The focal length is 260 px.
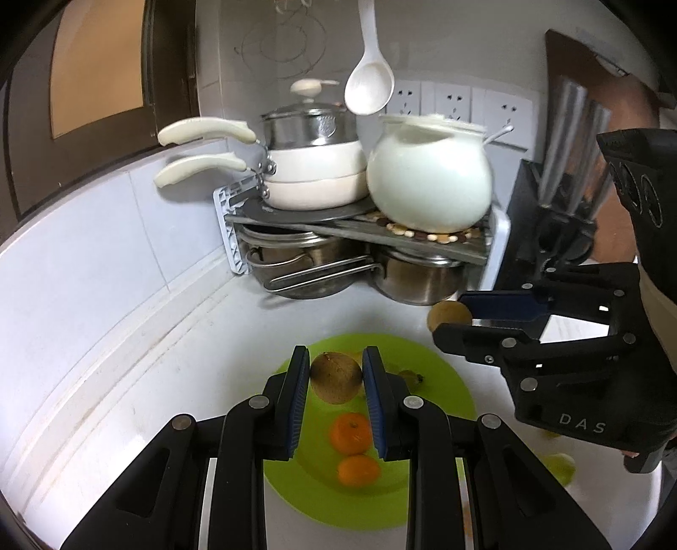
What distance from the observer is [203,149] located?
0.335 meters

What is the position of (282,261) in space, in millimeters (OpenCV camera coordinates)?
(-72, -34, 349)

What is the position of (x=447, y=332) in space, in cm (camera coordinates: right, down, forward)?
(5.9, 2.4, 12.8)

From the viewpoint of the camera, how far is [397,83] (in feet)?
1.105

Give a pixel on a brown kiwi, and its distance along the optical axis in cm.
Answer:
(337, 378), 11.8 cm

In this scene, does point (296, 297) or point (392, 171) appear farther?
point (296, 297)

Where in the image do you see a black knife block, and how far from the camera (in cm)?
(546,229), 20.0 cm

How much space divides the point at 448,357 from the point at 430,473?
280 millimetres

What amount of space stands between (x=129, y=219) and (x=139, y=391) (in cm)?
23.2

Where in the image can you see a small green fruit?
[409, 377]

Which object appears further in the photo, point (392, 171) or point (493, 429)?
point (392, 171)

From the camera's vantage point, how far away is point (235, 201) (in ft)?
1.273

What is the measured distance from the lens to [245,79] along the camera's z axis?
0.317 metres

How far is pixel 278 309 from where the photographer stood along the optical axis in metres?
0.388

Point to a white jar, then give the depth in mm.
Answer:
(430, 178), 229 mm

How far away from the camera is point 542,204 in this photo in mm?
192

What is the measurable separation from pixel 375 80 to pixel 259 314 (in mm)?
380

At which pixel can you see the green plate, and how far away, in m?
(449, 381), 0.252 m

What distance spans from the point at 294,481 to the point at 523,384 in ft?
0.656

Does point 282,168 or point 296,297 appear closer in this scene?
point 282,168

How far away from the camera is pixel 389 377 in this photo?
9.9 centimetres

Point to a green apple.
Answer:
(561,466)

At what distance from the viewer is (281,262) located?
12.64 inches
